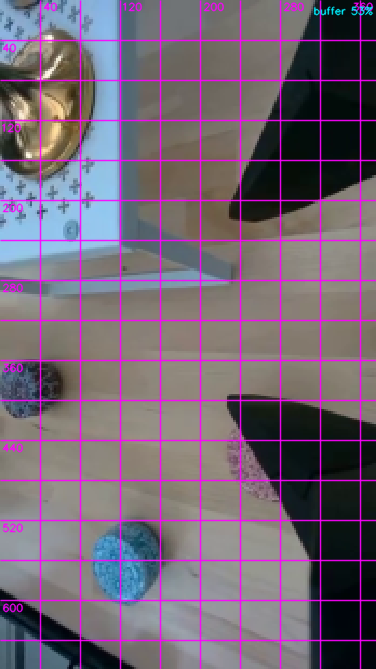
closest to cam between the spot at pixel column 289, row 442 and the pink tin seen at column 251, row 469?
spot at pixel column 289, row 442

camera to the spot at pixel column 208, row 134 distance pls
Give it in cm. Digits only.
29.2

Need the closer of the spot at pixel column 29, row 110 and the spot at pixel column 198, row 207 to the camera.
spot at pixel column 29, row 110

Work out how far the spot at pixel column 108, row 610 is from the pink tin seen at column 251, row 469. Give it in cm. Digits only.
26.4

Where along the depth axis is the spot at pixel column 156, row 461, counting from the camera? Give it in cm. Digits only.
32.3

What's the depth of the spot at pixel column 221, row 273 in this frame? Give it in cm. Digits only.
26.2

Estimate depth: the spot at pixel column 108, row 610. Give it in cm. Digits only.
35.6

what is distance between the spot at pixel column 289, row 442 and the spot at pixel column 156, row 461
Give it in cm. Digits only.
27.6

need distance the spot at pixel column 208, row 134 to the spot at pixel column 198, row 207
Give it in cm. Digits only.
6.2

